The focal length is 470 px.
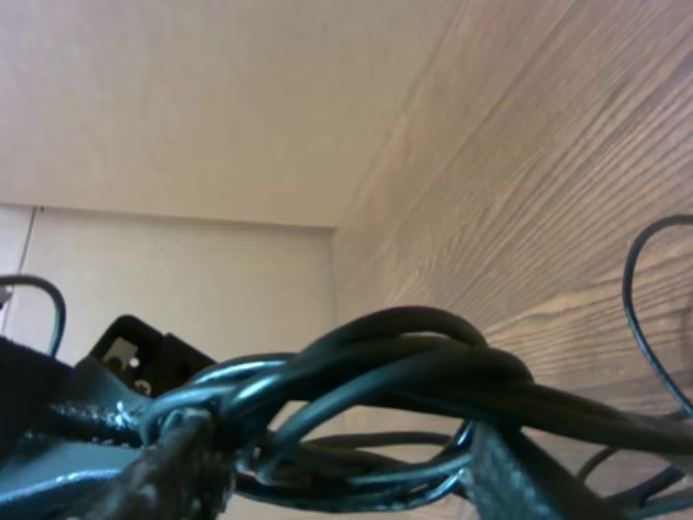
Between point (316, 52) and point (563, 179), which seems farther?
point (316, 52)

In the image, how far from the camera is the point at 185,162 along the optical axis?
0.827 meters

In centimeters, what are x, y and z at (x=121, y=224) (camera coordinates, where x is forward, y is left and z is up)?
(106.6, 50.4, 8.0)

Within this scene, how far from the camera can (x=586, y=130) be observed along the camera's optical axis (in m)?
0.347

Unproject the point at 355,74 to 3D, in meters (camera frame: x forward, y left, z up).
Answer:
(0.646, -0.014, 0.257)

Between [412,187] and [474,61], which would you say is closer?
[474,61]

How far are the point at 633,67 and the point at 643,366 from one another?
198mm

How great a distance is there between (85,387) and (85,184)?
84.9 cm

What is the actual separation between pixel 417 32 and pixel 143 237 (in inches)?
30.17

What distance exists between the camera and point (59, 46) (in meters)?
0.583

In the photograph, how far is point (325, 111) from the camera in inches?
28.27

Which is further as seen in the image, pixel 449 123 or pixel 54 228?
pixel 54 228

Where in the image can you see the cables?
(391, 361)

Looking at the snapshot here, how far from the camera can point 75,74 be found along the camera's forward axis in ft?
2.047

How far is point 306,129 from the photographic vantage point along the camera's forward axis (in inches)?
29.70

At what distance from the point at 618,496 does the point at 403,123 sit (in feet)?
1.813

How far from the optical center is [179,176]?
2.844 ft

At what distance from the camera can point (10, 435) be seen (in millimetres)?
156
